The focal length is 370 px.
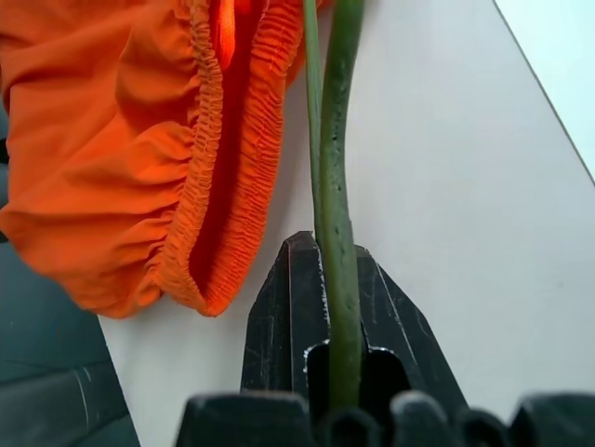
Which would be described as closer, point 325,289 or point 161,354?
point 325,289

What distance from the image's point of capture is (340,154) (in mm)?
61

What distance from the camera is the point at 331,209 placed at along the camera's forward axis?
65 millimetres

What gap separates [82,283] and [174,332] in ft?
0.24

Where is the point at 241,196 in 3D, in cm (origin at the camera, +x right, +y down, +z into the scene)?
(-2.0, -1.0, 14.6)

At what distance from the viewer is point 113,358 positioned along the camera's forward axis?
21.8 cm

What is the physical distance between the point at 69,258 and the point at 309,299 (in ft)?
0.48

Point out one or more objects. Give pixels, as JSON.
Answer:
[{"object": "wire", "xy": [337, 214]}]

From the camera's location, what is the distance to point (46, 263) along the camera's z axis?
167 mm

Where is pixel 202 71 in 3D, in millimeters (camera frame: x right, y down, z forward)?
(-32, -53, 130)

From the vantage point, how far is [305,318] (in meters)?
0.06

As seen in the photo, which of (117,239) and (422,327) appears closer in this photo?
(422,327)

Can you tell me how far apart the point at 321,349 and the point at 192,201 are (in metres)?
0.09

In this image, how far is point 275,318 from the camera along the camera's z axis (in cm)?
6.3

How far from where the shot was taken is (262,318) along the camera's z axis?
6.4 centimetres

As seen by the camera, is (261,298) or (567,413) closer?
(567,413)

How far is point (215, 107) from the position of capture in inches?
5.14

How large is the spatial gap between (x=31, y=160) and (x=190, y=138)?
132 mm
